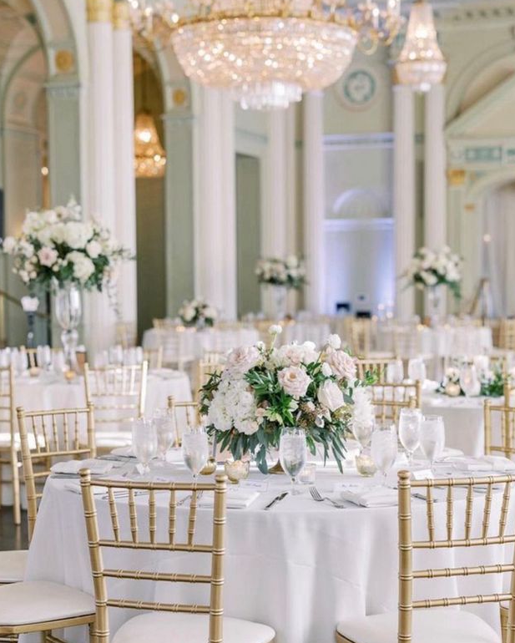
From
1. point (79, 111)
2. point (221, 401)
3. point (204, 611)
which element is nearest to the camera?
point (204, 611)

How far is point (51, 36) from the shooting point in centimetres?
1228

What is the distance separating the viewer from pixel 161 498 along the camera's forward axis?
11.9 ft

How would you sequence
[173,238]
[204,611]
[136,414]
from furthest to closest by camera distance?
[173,238] > [136,414] > [204,611]

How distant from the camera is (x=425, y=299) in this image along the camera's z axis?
18111mm

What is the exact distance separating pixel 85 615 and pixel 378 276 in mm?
15307

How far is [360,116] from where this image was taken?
725 inches

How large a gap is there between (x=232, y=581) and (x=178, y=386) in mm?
4946

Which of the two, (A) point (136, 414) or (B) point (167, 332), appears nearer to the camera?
(A) point (136, 414)

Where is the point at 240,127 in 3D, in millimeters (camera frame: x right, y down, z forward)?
(-248, -2881, 16866)

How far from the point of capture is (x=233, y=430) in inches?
155

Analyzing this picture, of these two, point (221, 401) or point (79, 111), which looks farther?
point (79, 111)

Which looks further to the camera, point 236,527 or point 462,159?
point 462,159

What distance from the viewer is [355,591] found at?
348cm

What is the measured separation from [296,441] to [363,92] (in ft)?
50.5

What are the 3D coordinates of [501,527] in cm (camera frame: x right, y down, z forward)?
(70, 59, 326)

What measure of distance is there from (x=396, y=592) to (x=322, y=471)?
73 centimetres

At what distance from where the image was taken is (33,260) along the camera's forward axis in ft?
26.8

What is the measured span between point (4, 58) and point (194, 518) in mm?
14155

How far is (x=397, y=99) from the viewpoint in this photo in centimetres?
1784

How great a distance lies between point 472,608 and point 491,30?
1554 centimetres

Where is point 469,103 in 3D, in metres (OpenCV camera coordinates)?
(3.37, -3.47, 18.02)

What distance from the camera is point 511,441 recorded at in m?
5.62
